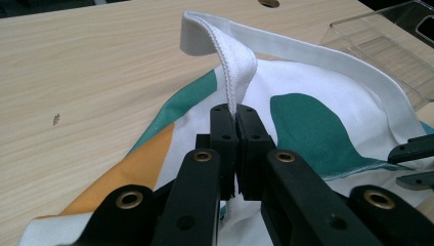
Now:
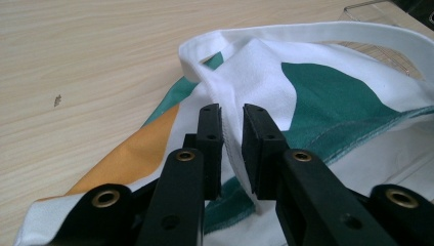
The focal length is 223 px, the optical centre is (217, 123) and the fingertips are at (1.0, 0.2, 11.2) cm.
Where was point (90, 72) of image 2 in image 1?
[88, 90]
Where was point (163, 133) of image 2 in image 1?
[162, 147]
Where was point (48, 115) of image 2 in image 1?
[47, 133]
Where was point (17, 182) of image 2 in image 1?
[17, 201]
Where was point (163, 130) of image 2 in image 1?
[162, 144]
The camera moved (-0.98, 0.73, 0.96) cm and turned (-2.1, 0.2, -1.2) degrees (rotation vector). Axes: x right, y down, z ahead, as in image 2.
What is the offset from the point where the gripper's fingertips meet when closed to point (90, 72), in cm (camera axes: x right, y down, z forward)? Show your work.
Same point in image 1: (88, 90)
Lens distortion: small
With the camera's turn undone = (88, 90) rotated by (2.1, -0.2, 1.2) degrees = (87, 79)
Disparity in y = 79 - 72 = 7 px, too small to triangulate
Estimated depth: about 26.9 cm
Right of the camera = (x - centre x) * depth / focal length = (90 - 217) * 26.9 / 223 = -15.3 cm
Down from the camera = (y - centre y) * depth / focal length = (72 - 123) * 26.9 / 223 = -6.2 cm
From the fingertips = (right, down, depth) - fingertips = (-15.3, -6.2, 26.9) - (1.0, 0.2, 11.2) = (-16.3, -6.4, 15.7) cm
If I closed now, would that point be between the fingertips? no
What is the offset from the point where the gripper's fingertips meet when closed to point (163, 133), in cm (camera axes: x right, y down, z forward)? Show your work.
Same point in image 1: (162, 147)
Lens distortion: small
With the camera's turn undone = (162, 147) rotated by (2.1, -0.2, 1.2) degrees = (161, 138)
Disparity in y = 138 - 133 = 5 px, too small to triangulate
Estimated depth: about 20.5 cm
Right of the camera = (x - centre x) * depth / focal length = (163 - 217) * 20.5 / 223 = -5.0 cm
Down from the camera = (y - centre y) * depth / focal length = (133 - 123) * 20.5 / 223 = 0.9 cm
From the fingertips = (right, down, depth) - fingertips = (-5.0, 0.9, 20.5) - (1.0, 0.2, 11.2) = (-6.0, 0.7, 9.3) cm
If I closed now, would that point be between the fingertips? no
